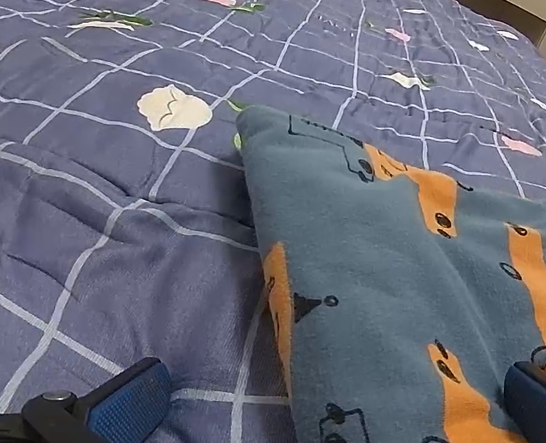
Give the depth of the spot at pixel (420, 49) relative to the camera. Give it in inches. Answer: I'd estimate 25.6in.
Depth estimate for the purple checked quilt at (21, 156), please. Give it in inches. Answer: Somewhere near 8.1in.
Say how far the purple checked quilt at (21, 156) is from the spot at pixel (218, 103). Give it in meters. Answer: Around 0.127m, point to point.
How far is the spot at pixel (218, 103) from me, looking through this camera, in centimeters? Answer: I'd say 29.8cm.
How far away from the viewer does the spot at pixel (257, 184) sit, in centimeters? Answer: It's 18.5cm away.
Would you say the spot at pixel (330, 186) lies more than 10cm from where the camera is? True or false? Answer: true
